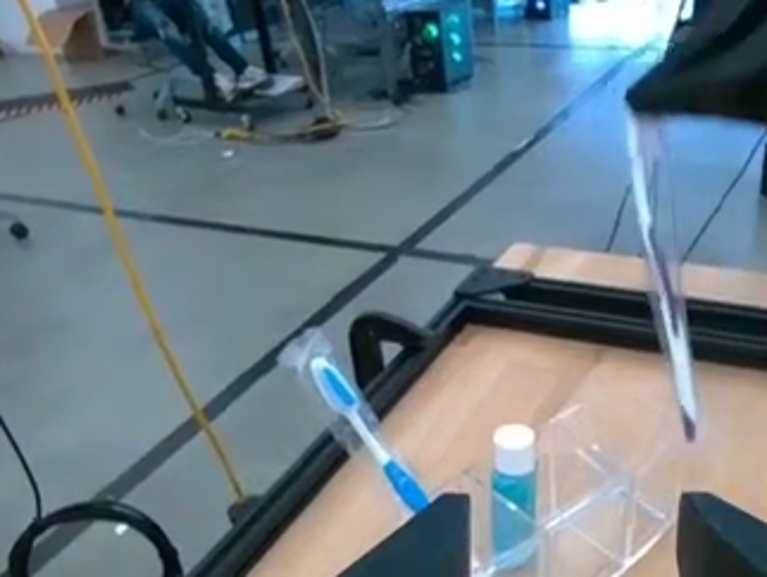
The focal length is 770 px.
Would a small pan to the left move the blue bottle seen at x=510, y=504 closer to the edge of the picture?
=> yes
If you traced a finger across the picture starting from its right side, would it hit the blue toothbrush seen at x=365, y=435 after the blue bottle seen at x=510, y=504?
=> yes
